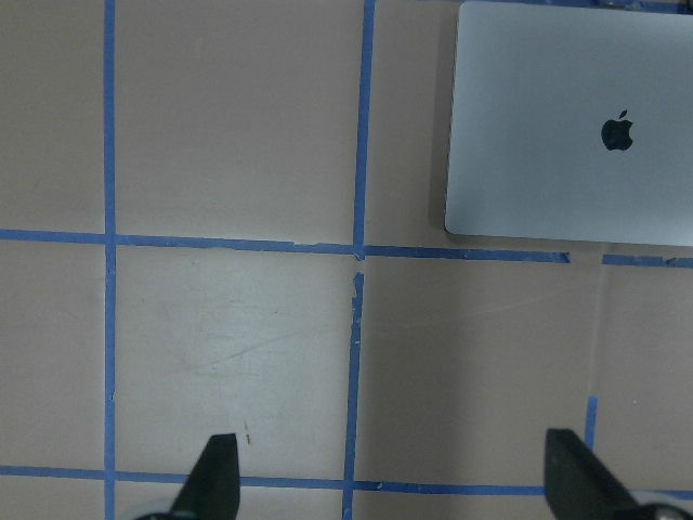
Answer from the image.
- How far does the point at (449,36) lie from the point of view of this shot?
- 46.4 cm.
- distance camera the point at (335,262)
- 48.6 cm.
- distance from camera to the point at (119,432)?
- 50.2 cm.
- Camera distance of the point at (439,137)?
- 47.4 cm.
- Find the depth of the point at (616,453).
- 50.8 cm.
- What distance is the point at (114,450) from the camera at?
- 50.4 cm.
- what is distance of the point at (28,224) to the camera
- 48.0 cm.
